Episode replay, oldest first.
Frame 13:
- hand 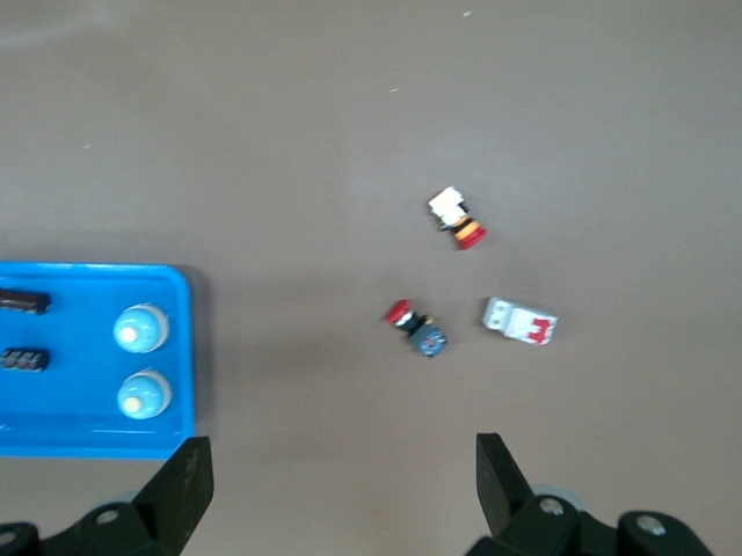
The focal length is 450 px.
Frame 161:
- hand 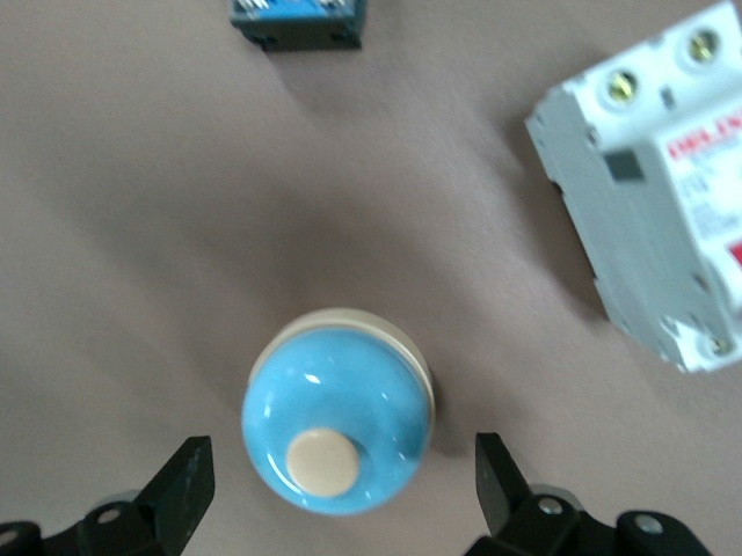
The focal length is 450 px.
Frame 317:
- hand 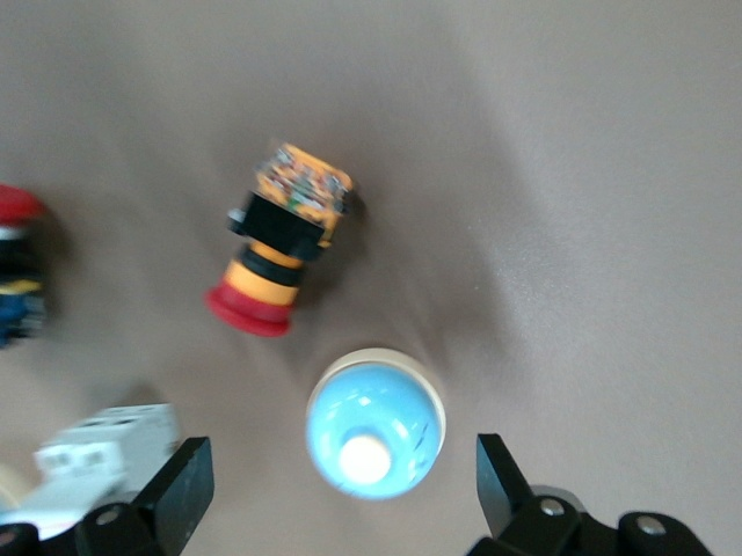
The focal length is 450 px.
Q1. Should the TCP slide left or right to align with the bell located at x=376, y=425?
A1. Right.

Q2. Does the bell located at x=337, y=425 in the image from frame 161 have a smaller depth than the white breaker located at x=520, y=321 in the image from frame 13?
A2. Yes.

